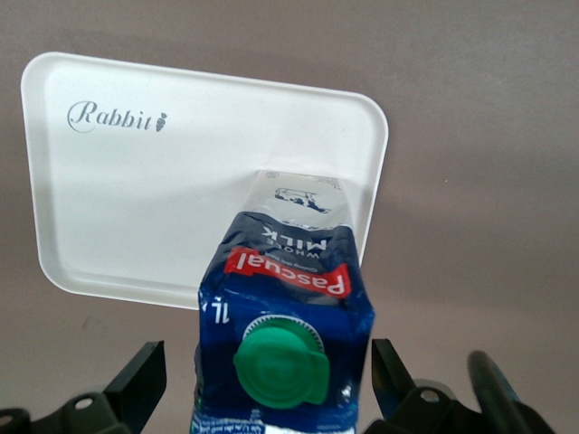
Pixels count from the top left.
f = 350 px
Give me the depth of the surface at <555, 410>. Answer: ~39.0 centimetres.
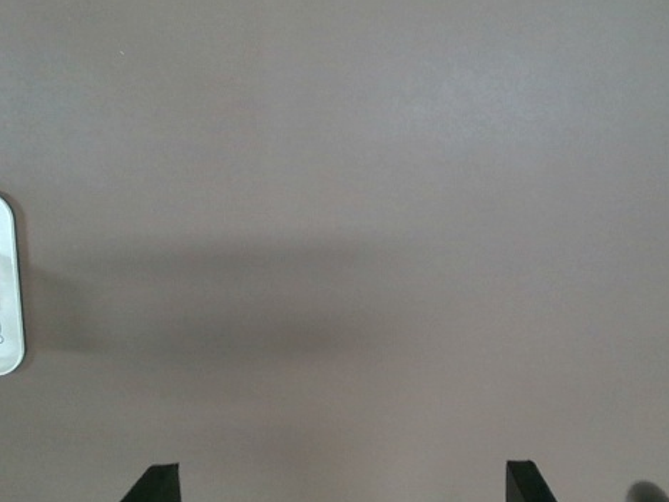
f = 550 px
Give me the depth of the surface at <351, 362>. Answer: ~64.7 centimetres.
